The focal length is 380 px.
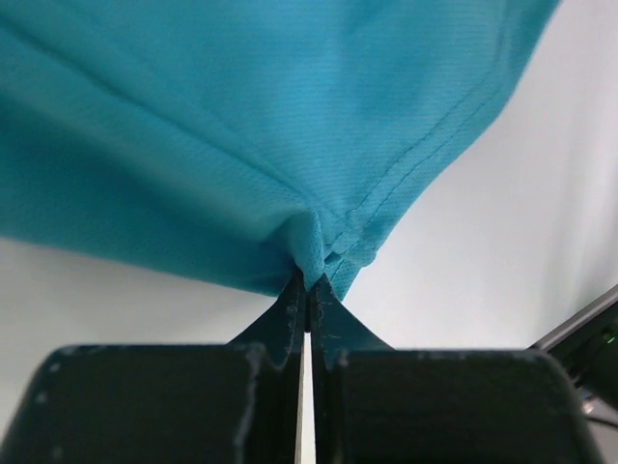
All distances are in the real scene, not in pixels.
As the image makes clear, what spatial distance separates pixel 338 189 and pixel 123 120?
0.075m

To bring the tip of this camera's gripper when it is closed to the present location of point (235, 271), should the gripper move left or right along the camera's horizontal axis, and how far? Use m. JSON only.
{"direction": "left", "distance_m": 0.024}

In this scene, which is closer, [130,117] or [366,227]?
[130,117]

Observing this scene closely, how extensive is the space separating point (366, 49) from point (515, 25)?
2.70 inches

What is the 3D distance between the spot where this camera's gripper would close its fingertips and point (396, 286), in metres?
0.052

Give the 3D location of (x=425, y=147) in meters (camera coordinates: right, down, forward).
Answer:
(0.048, -0.036, 0.148)

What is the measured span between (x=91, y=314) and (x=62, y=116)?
58 mm

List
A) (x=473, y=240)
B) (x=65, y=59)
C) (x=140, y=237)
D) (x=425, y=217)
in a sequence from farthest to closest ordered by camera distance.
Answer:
1. (x=473, y=240)
2. (x=425, y=217)
3. (x=140, y=237)
4. (x=65, y=59)

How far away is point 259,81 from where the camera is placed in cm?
11.4

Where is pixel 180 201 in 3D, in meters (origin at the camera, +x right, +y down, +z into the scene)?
(-0.039, -0.010, 0.113)

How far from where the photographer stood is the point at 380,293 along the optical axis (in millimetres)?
172

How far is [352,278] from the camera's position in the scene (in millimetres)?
159

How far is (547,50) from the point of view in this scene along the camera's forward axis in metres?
0.160

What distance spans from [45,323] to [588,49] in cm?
25.0

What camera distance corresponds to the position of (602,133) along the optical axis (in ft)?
0.683

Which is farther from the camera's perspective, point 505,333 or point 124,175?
point 505,333

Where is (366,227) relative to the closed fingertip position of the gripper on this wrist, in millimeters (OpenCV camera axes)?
(26, -21, 1)

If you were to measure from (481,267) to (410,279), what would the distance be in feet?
0.176

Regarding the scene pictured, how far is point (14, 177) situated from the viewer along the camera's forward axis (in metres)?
0.093

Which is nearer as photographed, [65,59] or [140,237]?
[65,59]

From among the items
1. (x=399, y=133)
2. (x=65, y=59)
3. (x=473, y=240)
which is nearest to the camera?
(x=65, y=59)

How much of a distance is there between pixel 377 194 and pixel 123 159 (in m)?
0.091

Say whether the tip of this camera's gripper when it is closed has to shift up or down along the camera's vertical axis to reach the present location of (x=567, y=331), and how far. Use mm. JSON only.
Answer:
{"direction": "down", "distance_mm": 62}

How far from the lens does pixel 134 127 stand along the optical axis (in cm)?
10.0

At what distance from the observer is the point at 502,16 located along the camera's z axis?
0.140 meters

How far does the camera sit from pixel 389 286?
0.173 metres

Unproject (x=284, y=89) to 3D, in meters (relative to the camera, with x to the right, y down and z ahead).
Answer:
(-0.008, -0.047, 0.119)
